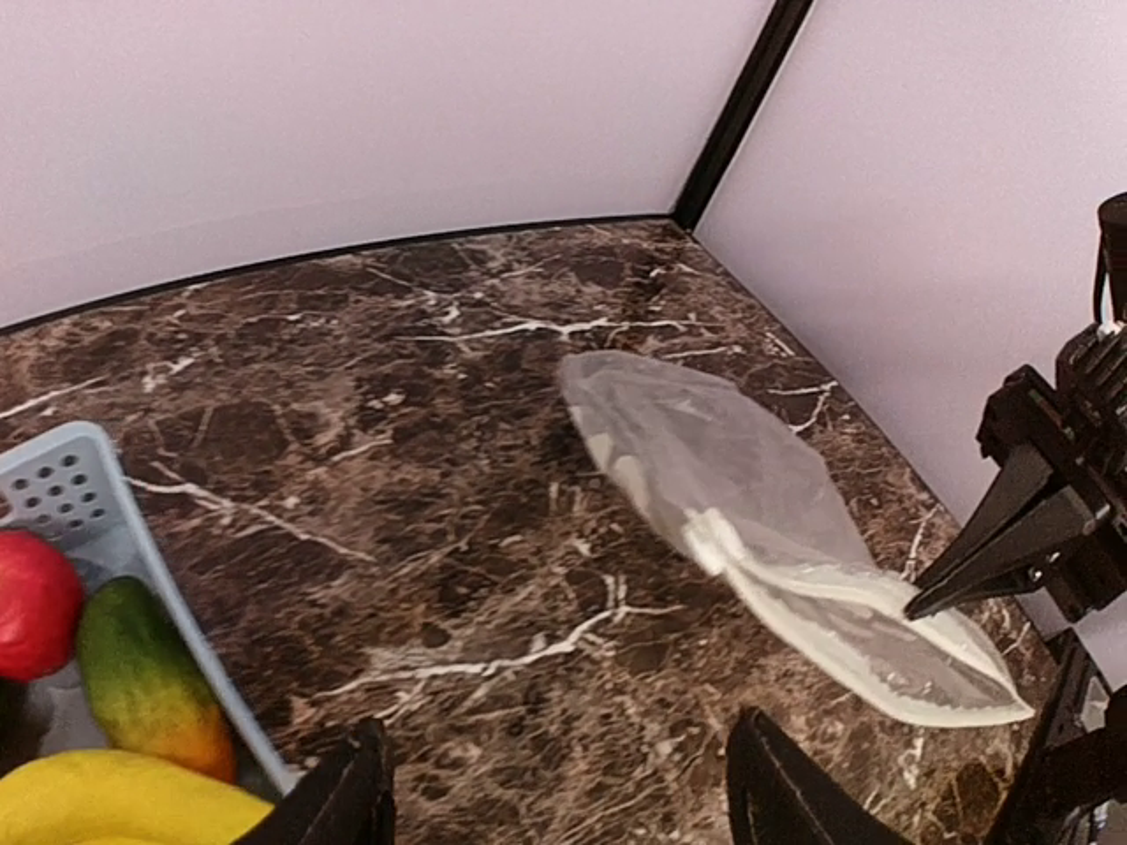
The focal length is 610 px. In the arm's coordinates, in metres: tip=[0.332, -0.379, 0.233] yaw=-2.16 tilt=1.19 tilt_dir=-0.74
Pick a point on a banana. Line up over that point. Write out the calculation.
Banana: pixel (88, 808)
Where the gripper would land: (412, 826)
Offset right in the image ≈ -0.134 m
Offset up in the image ≈ -0.027 m (measured in the arm's xy plane; from this camera angle, the point appears above the landing spot)
Image right, in the arm's axes = (cos(yaw), sin(yaw)) = (cos(-2.16), sin(-2.16)) = (-0.556, -0.831)
Image up, in the arm's axes = (-sin(yaw), cos(yaw)) = (0.831, -0.556)
Move = offset right × image right + offset up × image up = -0.134 × (-0.556, -0.831) + (-0.027) × (0.831, -0.556) = (0.052, 0.126) m
Target = tip + move = (0.332, -0.379) + (0.052, 0.126) = (0.384, -0.253) m
Length of the move = √(0.052² + 0.126²) = 0.136 m
Lined up before moving (within 0.02 m)? 0.136 ≥ 0.02, so no
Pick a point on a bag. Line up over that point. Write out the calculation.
Bag: pixel (893, 661)
Where the gripper would land: (412, 826)
Offset right in the image ≈ 0.148 m
Offset up in the image ≈ 0.039 m
Image right, in the arm's axes = (cos(yaw), sin(yaw)) = (cos(-2.16), sin(-2.16)) = (-0.556, -0.831)
Image up, in the arm's axes = (-sin(yaw), cos(yaw)) = (0.831, -0.556)
Move = offset right × image right + offset up × image up = 0.148 × (-0.556, -0.831) + 0.039 × (0.831, -0.556) = (-0.050, -0.145) m
Target = tip + move = (0.332, -0.379) + (-0.050, -0.145) = (0.282, -0.524) m
Length of the move = √((-0.050)² + (-0.145)²) = 0.153 m
Lined up before moving (within 0.02 m)? 0.153 ≥ 0.02, so no
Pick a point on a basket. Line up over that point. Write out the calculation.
Basket: pixel (64, 484)
Where the gripper would land: (412, 826)
Offset right in the image ≈ -0.204 m
Offset up in the image ≈ 0.116 m
Image right, in the arm's axes = (cos(yaw), sin(yaw)) = (cos(-2.16), sin(-2.16)) = (-0.556, -0.831)
Image up, in the arm's axes = (-sin(yaw), cos(yaw)) = (0.831, -0.556)
Move = offset right × image right + offset up × image up = -0.204 × (-0.556, -0.831) + 0.116 × (0.831, -0.556) = (0.210, 0.105) m
Target = tip + move = (0.332, -0.379) + (0.210, 0.105) = (0.542, -0.274) m
Length of the move = √(0.210² + 0.105²) = 0.235 m
Lined up before moving (within 0.02 m)? 0.235 ≥ 0.02, so no
